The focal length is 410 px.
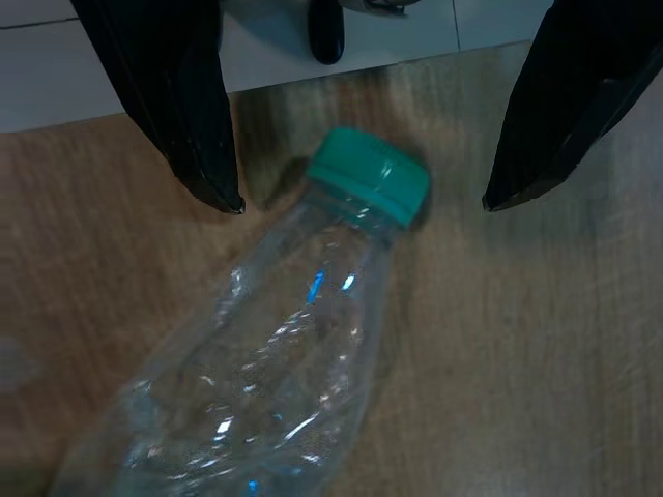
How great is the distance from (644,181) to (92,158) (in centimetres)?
18.0

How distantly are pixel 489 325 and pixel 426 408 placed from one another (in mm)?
37

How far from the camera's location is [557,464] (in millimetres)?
171

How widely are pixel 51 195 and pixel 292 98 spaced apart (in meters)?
0.071

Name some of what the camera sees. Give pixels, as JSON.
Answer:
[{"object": "green cap", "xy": [373, 181]}]

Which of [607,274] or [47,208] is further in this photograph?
[607,274]

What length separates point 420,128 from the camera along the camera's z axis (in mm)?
127

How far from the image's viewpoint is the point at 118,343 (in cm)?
12.1

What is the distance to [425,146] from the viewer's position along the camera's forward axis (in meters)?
0.128

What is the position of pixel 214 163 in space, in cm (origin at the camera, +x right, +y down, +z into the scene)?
(-2.4, -1.9, 8.5)

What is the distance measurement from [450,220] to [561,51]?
0.064 meters

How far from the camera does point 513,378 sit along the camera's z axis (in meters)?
0.155

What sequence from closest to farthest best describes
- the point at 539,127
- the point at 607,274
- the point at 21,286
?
the point at 539,127
the point at 21,286
the point at 607,274

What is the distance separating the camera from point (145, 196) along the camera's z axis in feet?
0.379

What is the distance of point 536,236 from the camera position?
143 millimetres

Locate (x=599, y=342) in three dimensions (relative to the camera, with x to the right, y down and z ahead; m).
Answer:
(0.106, 0.034, 0.162)

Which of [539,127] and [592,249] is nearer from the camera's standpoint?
[539,127]

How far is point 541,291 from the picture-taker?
0.490 ft
